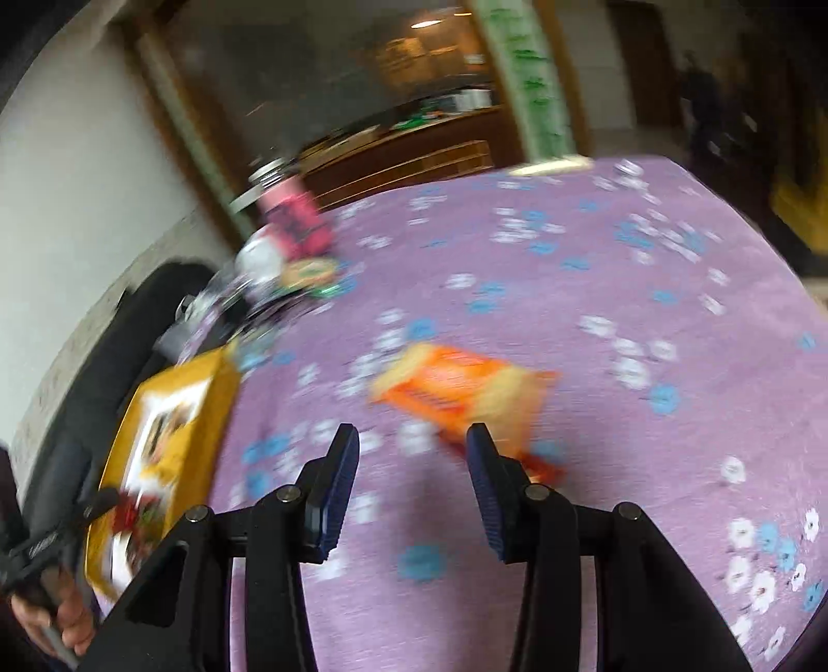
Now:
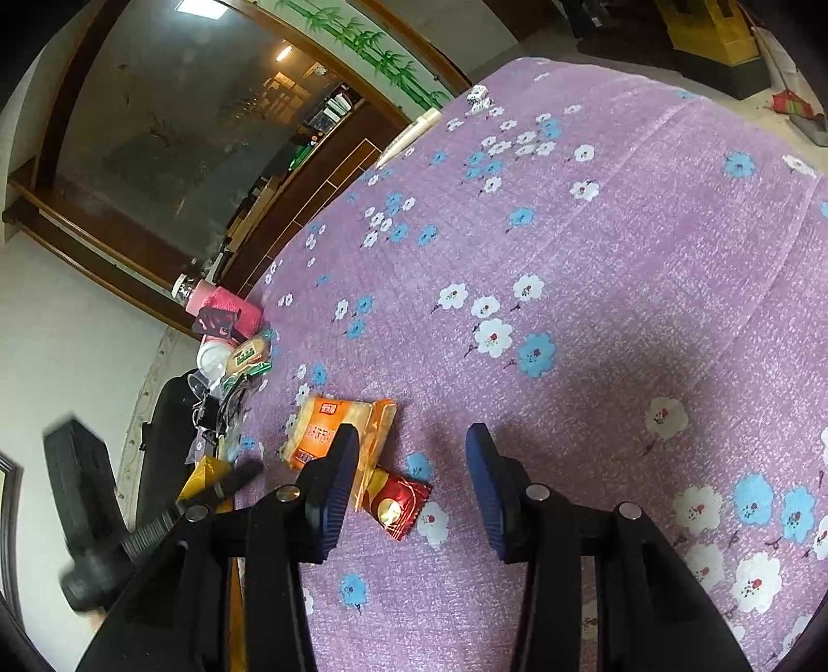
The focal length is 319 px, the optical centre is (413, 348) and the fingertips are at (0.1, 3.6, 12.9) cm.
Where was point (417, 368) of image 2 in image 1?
[555, 369]
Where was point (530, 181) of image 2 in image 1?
[674, 273]
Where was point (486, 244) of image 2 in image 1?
[632, 301]
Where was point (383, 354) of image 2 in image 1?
[517, 341]
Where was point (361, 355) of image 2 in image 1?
[487, 332]
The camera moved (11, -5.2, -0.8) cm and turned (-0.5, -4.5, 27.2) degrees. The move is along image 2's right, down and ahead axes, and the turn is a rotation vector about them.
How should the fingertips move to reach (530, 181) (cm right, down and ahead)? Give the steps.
Match in image 1: (674, 273)
Lens distortion: too large to triangulate
Depth ≈ 20.4 cm
Right of the camera ≈ 8.8 cm
Down from the camera ≈ -12.6 cm
From the fingertips = (right, down, depth) - fingertips = (8.8, -12.6, 20.4) - (0.1, 3.6, 12.9) = (8.7, -16.2, 7.5) cm
Between the fingers? no
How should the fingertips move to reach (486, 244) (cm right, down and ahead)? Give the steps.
Match in image 1: (632, 301)
Lens distortion: too large to triangulate
Depth ≈ 21.3 cm
Right of the camera ≈ 5.2 cm
Down from the camera ≈ -7.4 cm
From the fingertips = (right, down, depth) - fingertips = (5.2, -7.4, 21.3) - (0.1, 3.6, 12.9) = (5.1, -11.0, 8.4) cm
Between the fingers? no
